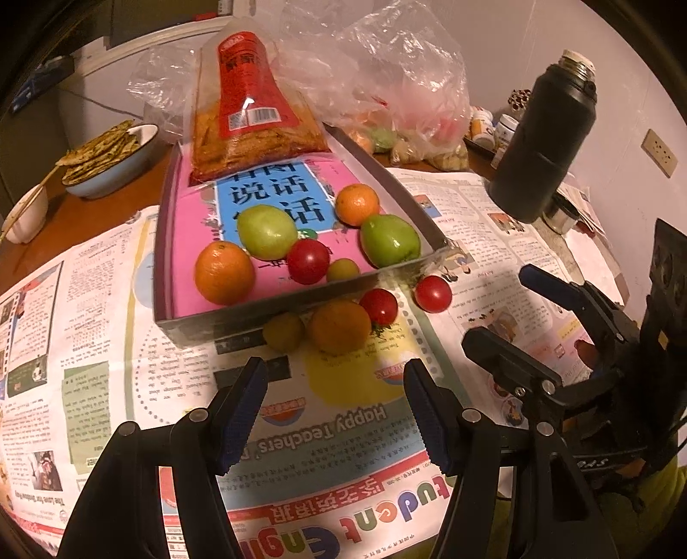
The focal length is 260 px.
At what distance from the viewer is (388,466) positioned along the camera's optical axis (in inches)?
5.50

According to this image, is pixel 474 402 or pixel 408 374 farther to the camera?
pixel 474 402

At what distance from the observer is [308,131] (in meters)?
0.285

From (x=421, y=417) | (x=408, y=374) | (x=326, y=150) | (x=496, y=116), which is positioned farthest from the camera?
(x=496, y=116)

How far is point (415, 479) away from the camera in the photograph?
5.31 inches

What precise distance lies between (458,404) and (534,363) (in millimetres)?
44

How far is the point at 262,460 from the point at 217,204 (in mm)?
233

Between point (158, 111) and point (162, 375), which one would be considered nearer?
point (162, 375)

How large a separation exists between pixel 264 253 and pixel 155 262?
8.4cm

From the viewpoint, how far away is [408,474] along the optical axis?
13.7 cm

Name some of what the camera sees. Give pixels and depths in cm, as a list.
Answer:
- tray [206,329]: 15.6 cm
- yellow-green fruit [284,331]: 16.2 cm

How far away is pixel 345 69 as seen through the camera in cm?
24.3

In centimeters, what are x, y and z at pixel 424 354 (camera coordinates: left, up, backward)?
(-6.5, -4.5, -18.9)

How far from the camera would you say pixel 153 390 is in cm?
14.2

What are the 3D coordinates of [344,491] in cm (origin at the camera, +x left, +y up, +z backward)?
(-0.3, -11.8, -12.7)

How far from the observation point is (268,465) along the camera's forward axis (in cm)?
13.2

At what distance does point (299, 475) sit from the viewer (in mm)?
131

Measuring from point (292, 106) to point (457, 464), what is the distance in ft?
1.219
